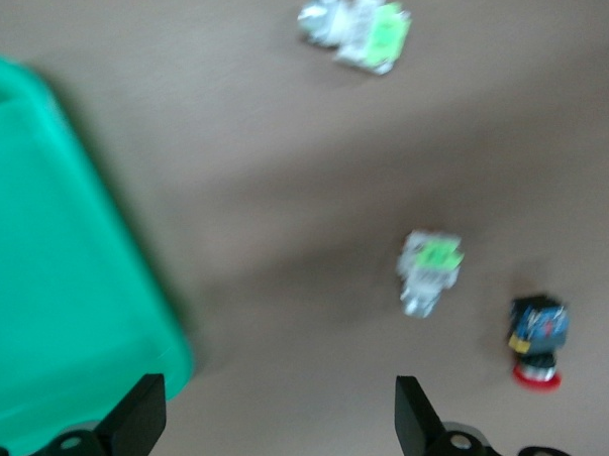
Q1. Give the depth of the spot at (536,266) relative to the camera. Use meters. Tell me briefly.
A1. 0.336 meters or so.

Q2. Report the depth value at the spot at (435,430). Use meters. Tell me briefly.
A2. 0.113 meters from the camera.

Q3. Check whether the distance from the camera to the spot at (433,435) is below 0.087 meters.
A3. no

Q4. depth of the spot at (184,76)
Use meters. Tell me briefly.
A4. Maybe 0.264 meters.

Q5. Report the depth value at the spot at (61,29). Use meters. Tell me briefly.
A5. Close to 0.249 meters.

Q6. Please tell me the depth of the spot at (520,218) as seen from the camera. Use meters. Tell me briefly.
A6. Roughly 0.320 meters.

